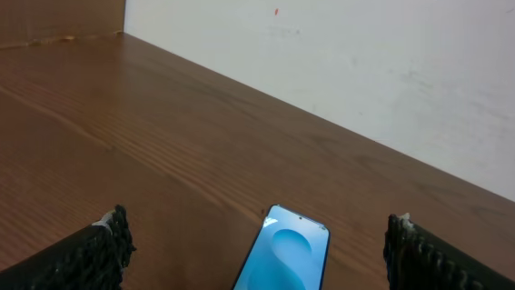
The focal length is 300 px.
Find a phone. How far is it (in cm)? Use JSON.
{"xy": [283, 266], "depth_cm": 28.2}
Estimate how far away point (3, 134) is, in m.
0.328
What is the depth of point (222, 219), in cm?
32.0
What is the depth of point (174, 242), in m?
0.279
